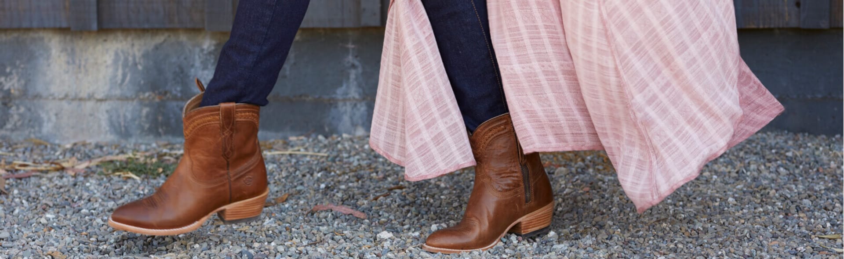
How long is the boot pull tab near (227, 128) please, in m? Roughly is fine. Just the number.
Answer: 0.1
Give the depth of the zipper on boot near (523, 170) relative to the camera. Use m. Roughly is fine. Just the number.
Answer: 1.8
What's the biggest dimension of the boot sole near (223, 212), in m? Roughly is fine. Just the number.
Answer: 0.3
